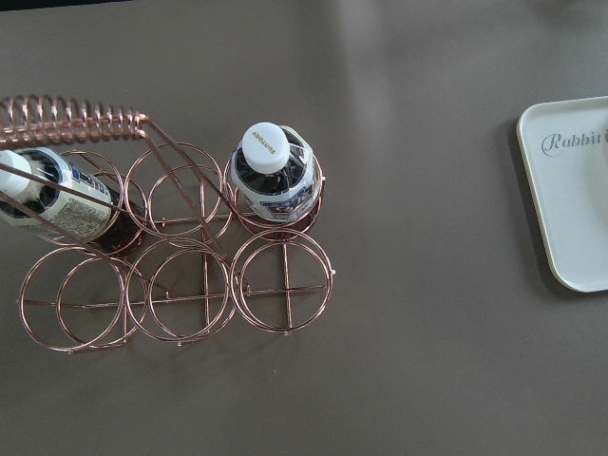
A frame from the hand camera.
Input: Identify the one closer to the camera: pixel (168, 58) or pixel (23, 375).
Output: pixel (23, 375)
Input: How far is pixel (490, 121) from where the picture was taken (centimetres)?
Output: 52.4
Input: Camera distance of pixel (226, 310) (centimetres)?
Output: 47.5
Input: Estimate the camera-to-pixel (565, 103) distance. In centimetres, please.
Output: 51.9
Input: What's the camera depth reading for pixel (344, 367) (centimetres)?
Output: 46.1
